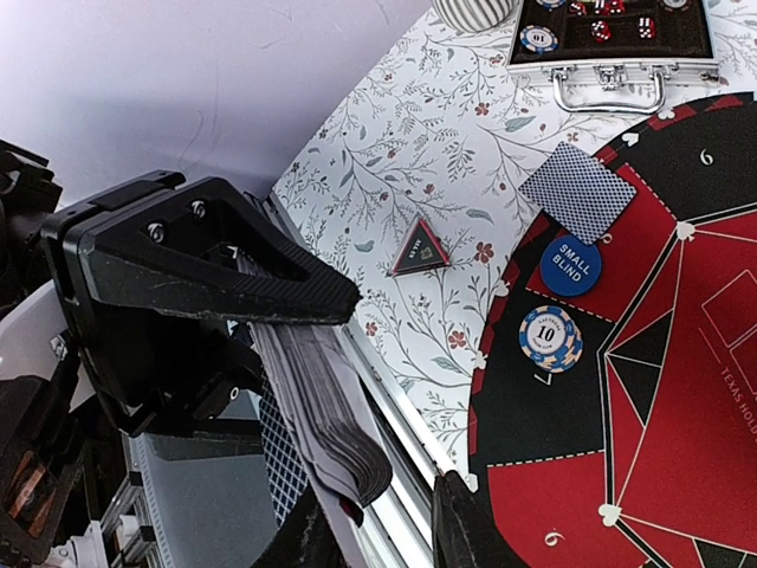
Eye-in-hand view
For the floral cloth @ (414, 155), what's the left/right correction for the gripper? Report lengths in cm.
right by 3.7 centimeters
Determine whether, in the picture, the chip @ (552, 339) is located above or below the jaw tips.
above
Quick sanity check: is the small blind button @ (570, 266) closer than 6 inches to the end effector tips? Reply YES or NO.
NO
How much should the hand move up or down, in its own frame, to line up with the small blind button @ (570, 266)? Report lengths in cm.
down by 2.2 centimeters
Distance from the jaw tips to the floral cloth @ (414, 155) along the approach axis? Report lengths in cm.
37.8 centimeters
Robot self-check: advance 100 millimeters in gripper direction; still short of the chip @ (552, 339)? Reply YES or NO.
YES
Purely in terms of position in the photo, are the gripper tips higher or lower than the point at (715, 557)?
higher
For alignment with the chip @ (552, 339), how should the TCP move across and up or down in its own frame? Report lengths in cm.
right by 11.7 centimeters, then down by 5.7 centimeters
